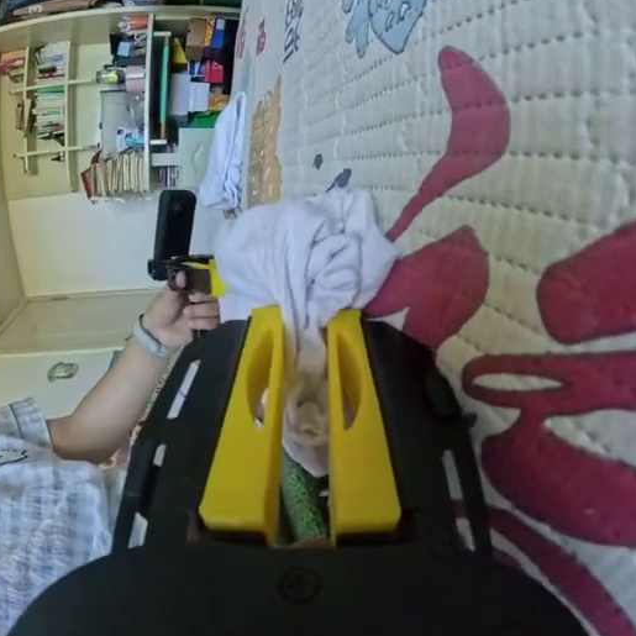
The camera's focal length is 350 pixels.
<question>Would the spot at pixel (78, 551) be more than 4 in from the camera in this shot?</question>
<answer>yes</answer>
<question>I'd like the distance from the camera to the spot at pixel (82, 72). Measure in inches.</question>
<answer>57.7 in</answer>
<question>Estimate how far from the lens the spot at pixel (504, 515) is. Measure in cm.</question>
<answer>6.6 cm</answer>
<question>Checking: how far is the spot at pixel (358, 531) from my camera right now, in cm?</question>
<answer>5.9 cm</answer>
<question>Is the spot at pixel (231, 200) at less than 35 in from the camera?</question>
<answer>yes</answer>
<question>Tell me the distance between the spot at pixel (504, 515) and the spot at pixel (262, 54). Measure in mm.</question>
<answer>391 mm</answer>
